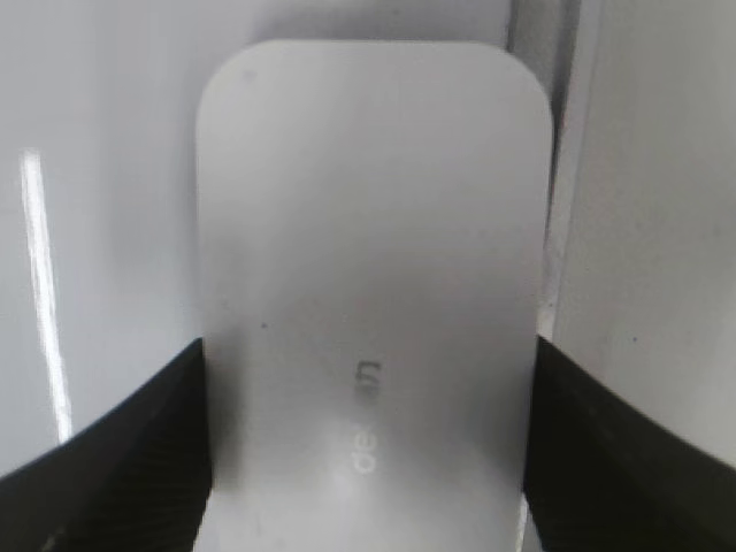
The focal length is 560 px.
* **range to the white block located at [370, 299]:** 0.097 m.
* **Euclidean the surface at [145, 113]–the surface at [367, 185]:** 0.072 m.
* **the surface at [257, 336] range from camera:** 0.100 m.
